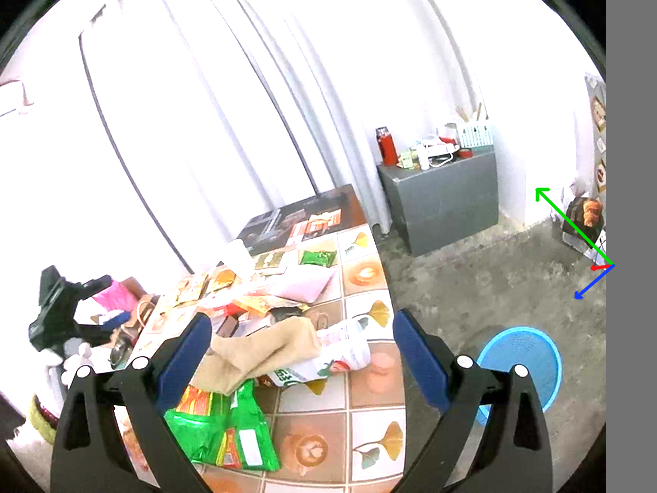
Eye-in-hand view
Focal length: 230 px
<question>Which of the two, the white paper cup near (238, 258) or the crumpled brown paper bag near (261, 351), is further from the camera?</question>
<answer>The white paper cup</answer>
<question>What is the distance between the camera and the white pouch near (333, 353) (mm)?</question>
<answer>~242 mm</answer>
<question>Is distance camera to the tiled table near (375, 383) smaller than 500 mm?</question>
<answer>Yes</answer>
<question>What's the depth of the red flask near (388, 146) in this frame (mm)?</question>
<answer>~976 mm</answer>
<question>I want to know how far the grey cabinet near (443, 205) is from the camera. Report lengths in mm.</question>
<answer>~866 mm</answer>
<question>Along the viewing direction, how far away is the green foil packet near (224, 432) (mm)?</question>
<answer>~225 mm</answer>
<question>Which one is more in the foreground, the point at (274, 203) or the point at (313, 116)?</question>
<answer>The point at (313, 116)</answer>
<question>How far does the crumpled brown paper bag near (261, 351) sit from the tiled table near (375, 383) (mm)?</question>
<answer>~146 mm</answer>
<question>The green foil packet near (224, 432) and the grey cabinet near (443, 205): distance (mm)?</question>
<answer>~1059 mm</answer>
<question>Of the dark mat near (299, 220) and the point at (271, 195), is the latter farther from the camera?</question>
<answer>Yes</answer>
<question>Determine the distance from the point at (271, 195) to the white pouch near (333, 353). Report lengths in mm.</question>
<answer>~1051 mm</answer>
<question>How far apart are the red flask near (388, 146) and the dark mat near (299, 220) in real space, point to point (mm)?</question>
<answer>~579 mm</answer>
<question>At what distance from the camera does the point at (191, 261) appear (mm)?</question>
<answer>~1429 mm</answer>
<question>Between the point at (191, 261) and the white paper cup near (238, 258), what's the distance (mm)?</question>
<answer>~1061 mm</answer>
